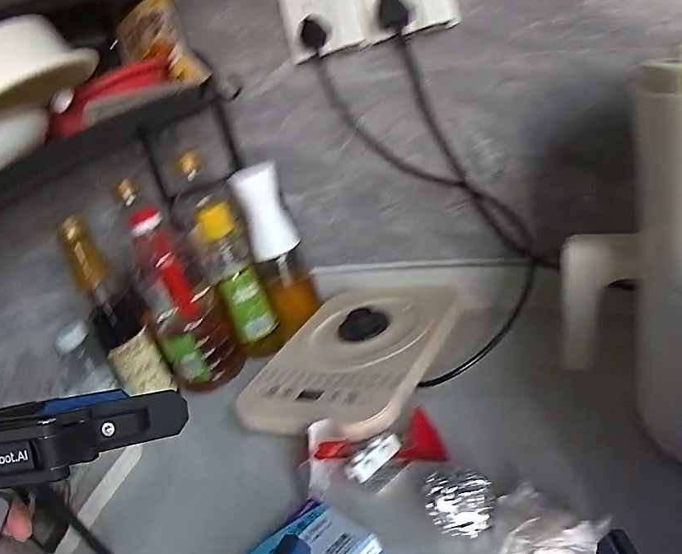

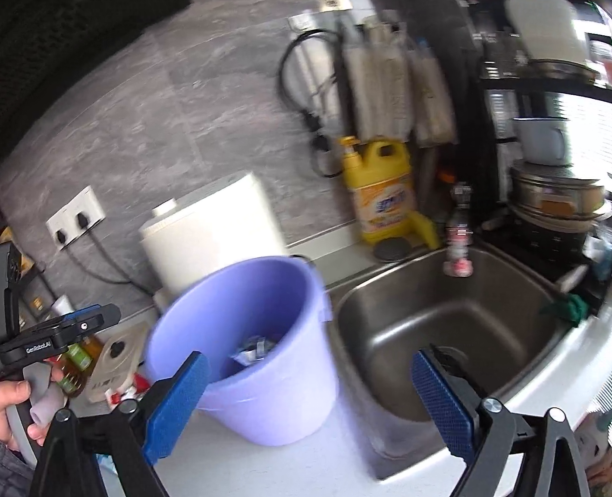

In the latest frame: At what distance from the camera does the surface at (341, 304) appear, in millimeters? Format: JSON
{"estimate_mm": 454}

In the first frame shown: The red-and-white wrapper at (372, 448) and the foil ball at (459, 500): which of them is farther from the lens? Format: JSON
{"estimate": "red-and-white wrapper"}

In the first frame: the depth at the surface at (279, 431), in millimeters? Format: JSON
{"estimate_mm": 425}

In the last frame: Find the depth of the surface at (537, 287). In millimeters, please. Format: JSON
{"estimate_mm": 313}

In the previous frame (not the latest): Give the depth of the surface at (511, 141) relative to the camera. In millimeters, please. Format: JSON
{"estimate_mm": 451}

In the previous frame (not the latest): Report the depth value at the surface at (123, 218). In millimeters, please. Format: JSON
{"estimate_mm": 606}

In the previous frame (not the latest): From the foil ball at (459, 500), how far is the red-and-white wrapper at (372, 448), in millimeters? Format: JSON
{"estimate_mm": 93}

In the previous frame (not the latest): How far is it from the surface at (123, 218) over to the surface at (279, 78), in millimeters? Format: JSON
{"estimate_mm": 252}

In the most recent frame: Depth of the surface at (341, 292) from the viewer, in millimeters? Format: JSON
{"estimate_mm": 479}

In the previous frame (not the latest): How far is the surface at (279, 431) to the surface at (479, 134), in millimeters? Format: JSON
{"estimate_mm": 329}

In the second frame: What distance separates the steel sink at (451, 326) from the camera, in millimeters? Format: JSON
{"estimate_mm": 499}

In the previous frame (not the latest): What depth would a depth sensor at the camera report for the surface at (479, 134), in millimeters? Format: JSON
{"estimate_mm": 465}

